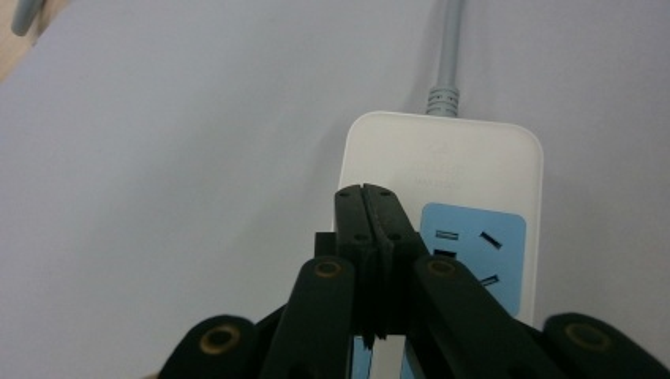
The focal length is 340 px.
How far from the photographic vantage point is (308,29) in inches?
7.07

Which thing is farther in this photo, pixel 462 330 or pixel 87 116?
pixel 87 116

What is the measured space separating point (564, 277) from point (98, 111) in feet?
0.800

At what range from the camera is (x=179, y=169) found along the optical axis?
0.174 metres

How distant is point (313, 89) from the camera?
172 millimetres

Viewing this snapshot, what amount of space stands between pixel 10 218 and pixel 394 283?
216mm

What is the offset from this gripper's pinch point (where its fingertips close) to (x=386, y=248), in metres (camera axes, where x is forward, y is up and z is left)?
(-0.038, -0.006, -0.002)

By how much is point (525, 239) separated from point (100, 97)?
0.725 feet

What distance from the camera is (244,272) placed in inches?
6.20

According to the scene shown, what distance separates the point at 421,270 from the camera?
7.1cm

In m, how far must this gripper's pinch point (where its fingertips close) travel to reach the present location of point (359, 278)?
0.039

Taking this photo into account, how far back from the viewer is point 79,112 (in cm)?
19.1

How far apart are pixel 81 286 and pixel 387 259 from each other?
169 millimetres

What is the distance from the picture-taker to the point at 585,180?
14.5 centimetres

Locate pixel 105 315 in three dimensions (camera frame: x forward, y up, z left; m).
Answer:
(0.164, -0.060, 0.111)

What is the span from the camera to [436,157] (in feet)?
0.406

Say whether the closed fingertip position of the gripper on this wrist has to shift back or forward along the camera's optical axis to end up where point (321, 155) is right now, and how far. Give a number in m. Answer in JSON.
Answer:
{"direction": "forward", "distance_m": 0.050}

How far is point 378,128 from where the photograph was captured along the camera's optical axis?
0.130 meters

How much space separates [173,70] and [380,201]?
0.507 ft

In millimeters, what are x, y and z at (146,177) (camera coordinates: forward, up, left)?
(176, 6, 97)

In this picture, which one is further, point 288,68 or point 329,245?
point 288,68

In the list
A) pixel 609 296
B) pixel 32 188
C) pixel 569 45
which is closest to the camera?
pixel 609 296

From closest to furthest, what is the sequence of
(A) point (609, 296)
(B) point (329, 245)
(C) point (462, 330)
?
(C) point (462, 330) < (B) point (329, 245) < (A) point (609, 296)

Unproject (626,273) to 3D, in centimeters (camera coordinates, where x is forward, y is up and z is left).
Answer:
(13.5, -3.4, -11.6)

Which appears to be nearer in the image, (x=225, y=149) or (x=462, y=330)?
(x=462, y=330)

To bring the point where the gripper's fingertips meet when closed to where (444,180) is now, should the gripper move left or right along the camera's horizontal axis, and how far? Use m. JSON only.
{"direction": "right", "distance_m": 0.029}

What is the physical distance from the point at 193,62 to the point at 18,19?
0.142 metres
